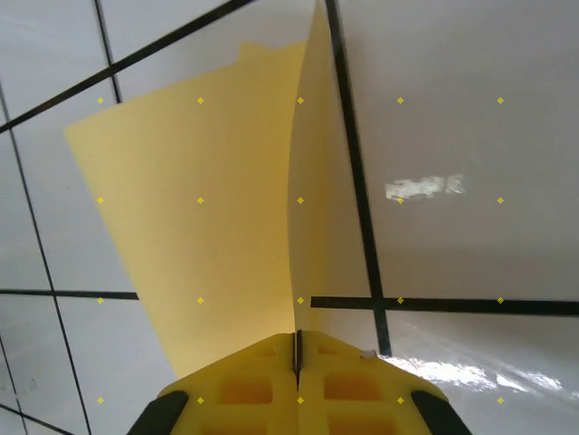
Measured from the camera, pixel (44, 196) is 0.20m away.
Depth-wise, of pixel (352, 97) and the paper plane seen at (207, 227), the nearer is pixel (352, 97).
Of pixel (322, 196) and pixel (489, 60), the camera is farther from pixel (322, 196).
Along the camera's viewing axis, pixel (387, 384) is 0.06m out.
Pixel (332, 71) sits 0.10m from the camera.
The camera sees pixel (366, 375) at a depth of 0.07m.
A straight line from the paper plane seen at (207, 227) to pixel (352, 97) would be 0.07m long.
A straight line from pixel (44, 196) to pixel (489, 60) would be 0.22m long.
